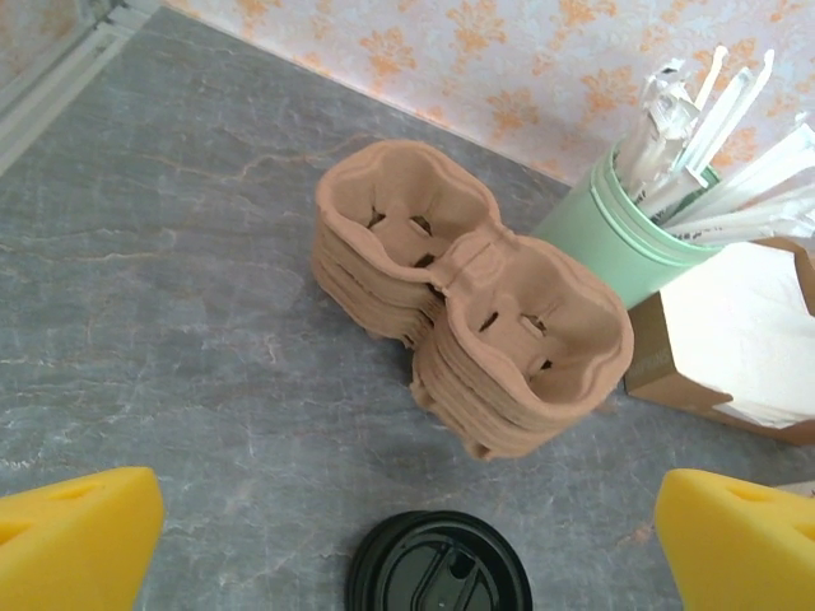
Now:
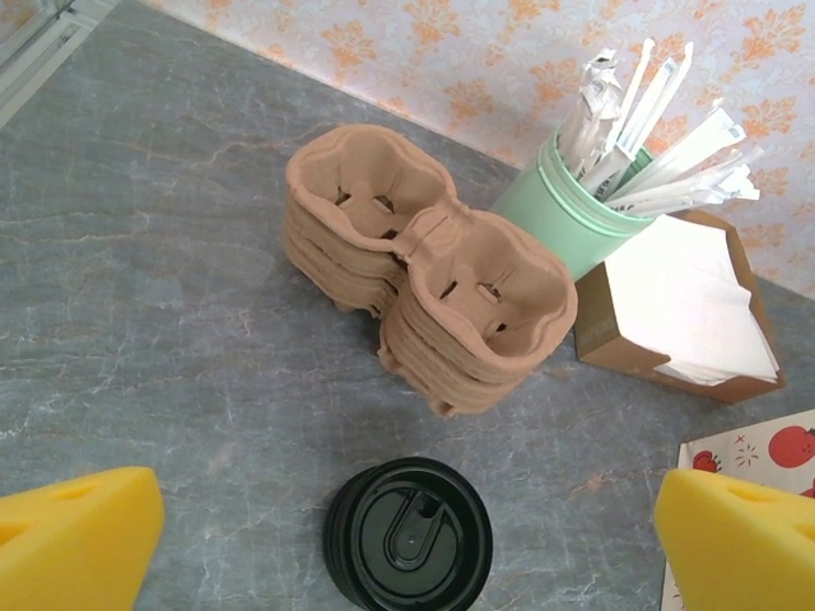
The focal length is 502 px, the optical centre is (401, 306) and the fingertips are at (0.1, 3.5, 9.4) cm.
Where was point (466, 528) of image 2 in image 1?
[503, 592]
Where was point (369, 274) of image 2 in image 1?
[403, 304]
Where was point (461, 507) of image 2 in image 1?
[498, 568]
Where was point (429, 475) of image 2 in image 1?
[464, 531]
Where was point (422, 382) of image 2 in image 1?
[457, 422]
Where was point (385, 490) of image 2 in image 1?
[414, 544]
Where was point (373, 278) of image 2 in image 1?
[407, 308]
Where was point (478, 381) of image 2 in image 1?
[519, 427]
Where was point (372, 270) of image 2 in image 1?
[406, 300]
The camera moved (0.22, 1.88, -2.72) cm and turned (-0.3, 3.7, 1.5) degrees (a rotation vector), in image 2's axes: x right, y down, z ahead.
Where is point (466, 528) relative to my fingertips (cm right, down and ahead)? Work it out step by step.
In image 1: (503, 592)
Lens distortion: small
Corrected for the turn = (503, 592) rotated by (0.3, -3.7, -1.5) degrees = (477, 583)
Disparity in y = 583 - 528 = 55 px
Pixels from centre = 583 - 306 = 277 px
Depth = (focal length * move down - pixels from centre * move ahead) / disparity = (502 * 1.88 - 277 * (-2.72)) / 55 = (943.76 - (-753.44)) / 55 = 1697.2 / 55 = 30.9 cm
Right of the camera ≈ 4.1 cm
Down from the camera ≈ 13.8 cm
From the fingertips = (right, down, depth) - fingertips = (4.1, 13.8, 30.9) - (0.1, 3.5, 9.4) = (4.0, 10.3, 21.5) cm
Between the fingers? no
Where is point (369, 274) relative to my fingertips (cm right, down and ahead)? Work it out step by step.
In image 1: (403, 304)
Lens distortion: small
Corrected for the turn = (403, 304) rotated by (0.3, -3.7, -1.5) degrees = (370, 302)
Disparity in y = 302 - 274 = 28 px
Pixels from centre = 302 - 306 = -4 px
Depth = (focal length * move down - pixels from centre * move ahead) / disparity = (502 * 1.88 - (-4) * (-2.72)) / 28 = (943.76 - 10.88) / 28 = 932.88 / 28 = 33.3 cm
Right of the camera = (x - centre x) * depth / focal length = (369 - 401) * 33.3 / 502 = -2.1 cm
Down from the camera = (y - centre y) * depth / focal length = (274 - 306) * 33.3 / 502 = -2.1 cm
From the fingertips = (right, down, depth) - fingertips = (-2.1, -2.1, 33.3) - (0.1, 3.5, 9.4) = (-2.2, -5.6, 23.9) cm
Between the fingers? no
